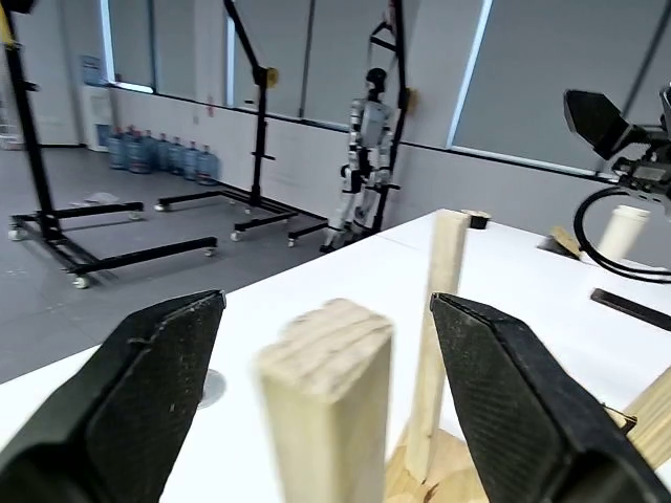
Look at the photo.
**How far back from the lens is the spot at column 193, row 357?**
Estimated at 8.2 centimetres.

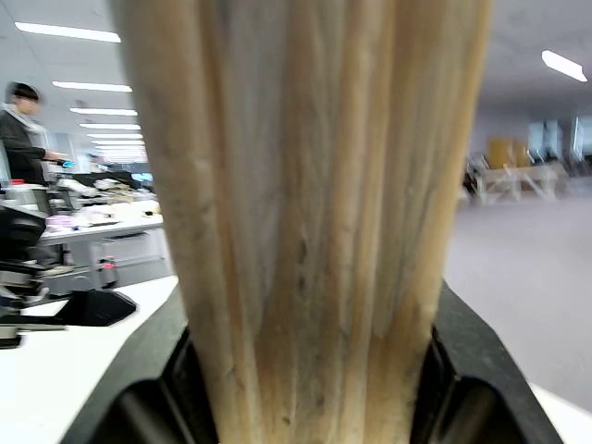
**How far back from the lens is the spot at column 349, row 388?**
Estimated at 6.1 centimetres.

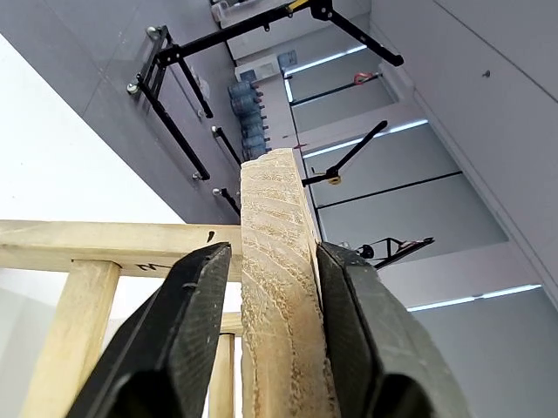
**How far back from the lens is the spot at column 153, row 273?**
Estimated at 14.6 centimetres.

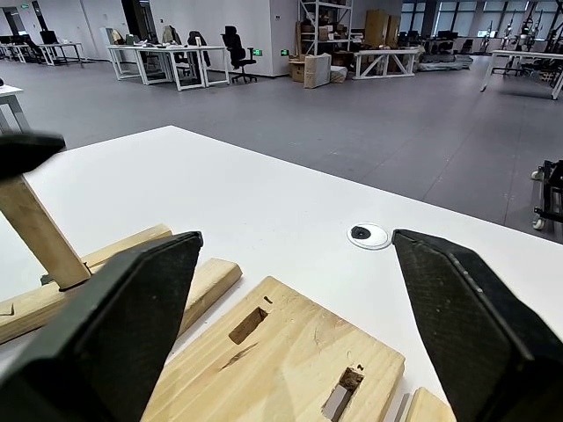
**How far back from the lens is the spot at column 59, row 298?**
Estimated at 24.8 centimetres.

